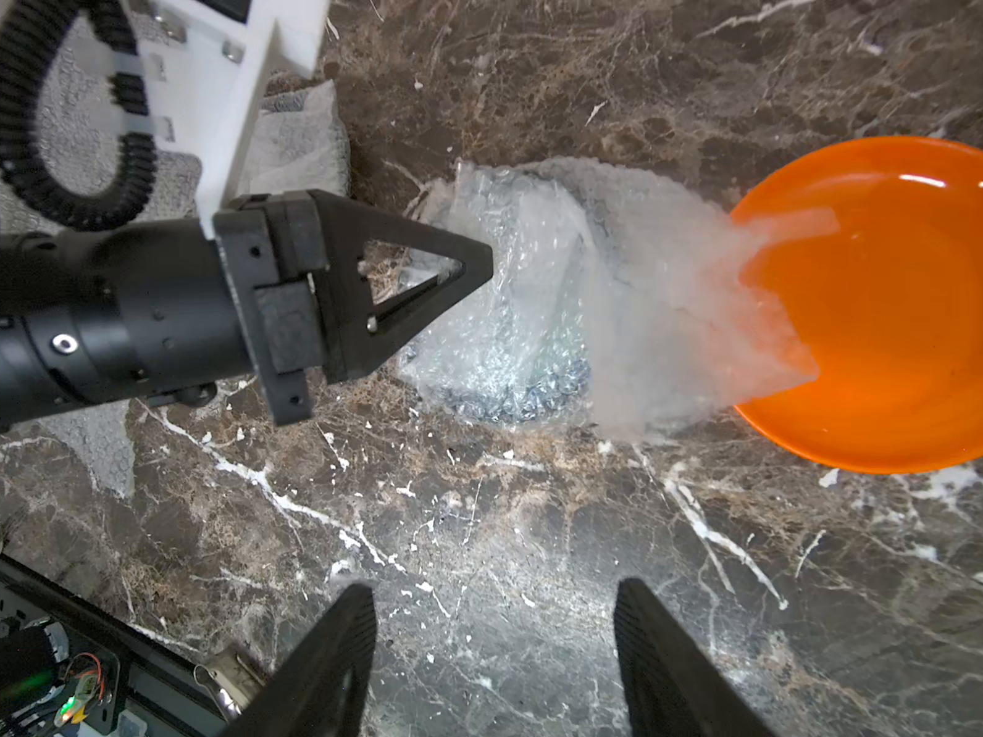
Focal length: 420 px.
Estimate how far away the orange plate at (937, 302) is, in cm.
18.7
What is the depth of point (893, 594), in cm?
20.5
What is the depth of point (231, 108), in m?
0.125
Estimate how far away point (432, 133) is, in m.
0.304
